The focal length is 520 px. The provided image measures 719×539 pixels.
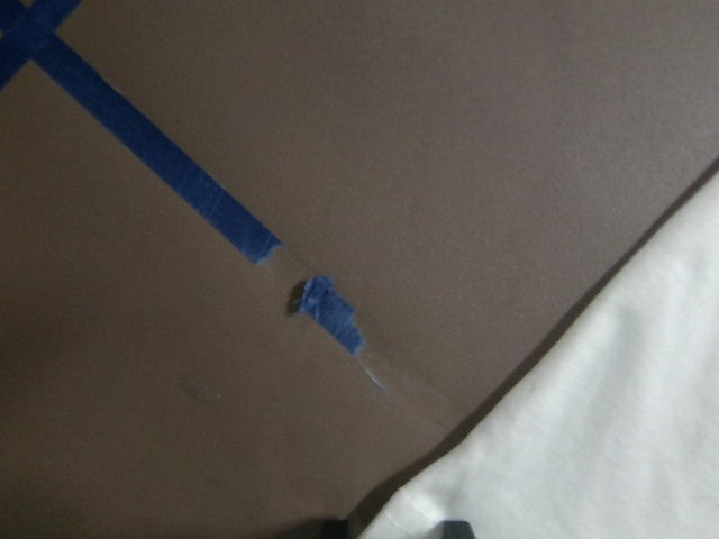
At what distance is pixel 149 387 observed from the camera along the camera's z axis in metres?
0.152

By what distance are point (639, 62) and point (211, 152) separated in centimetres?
12.6

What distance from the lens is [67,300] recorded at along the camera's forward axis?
0.151 metres

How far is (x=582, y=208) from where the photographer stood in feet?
0.495

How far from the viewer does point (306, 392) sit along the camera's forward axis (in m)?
0.152

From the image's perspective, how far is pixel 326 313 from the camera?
15.2 centimetres

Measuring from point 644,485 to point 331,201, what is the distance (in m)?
0.123

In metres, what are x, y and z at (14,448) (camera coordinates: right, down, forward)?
(-0.101, 0.052, 0.152)

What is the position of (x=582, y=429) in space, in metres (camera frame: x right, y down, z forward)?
(0.065, 0.046, 0.152)

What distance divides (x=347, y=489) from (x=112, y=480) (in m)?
0.069

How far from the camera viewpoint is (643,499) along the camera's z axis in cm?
15.3

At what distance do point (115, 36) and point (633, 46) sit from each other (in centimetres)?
14.9

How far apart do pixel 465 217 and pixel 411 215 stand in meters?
0.016

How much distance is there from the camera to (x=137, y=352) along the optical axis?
152mm

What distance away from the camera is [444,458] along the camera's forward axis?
153 mm

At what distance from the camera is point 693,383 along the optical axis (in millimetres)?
152

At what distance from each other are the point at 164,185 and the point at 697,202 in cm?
15.4

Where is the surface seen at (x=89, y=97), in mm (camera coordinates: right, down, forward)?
(-78, -51, 150)
